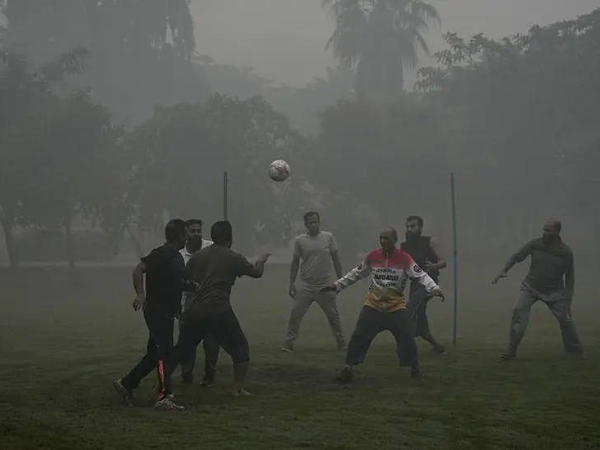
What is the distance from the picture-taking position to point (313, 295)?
12.4 meters

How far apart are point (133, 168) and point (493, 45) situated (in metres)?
17.4

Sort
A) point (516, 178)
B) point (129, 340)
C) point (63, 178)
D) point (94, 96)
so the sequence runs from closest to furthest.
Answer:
point (129, 340), point (63, 178), point (516, 178), point (94, 96)

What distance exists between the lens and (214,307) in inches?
350

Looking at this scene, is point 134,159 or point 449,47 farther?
point 449,47

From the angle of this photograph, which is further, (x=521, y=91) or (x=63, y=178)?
(x=521, y=91)

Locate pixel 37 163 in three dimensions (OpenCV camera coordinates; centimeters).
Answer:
(-846, -199, 2852)

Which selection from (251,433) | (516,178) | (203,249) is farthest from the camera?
(516,178)

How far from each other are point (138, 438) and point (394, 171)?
31773mm

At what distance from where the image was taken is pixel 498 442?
7.00 m

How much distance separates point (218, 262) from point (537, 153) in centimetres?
3145

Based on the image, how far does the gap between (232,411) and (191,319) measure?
1.15 metres

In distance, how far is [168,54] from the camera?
167ft

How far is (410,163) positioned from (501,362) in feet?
89.1

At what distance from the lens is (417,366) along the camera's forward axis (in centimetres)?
986

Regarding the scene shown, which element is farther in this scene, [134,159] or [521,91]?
[521,91]

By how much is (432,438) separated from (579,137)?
32.0 metres

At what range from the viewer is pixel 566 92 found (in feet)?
123

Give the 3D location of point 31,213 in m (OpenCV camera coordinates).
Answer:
(-8.79, -0.36, 29.01)

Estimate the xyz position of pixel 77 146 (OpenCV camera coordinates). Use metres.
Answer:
(-7.45, -2.64, 29.61)

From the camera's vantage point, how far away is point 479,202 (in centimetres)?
3948

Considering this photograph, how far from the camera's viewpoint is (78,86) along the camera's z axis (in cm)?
4580

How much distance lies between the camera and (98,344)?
14.0 meters
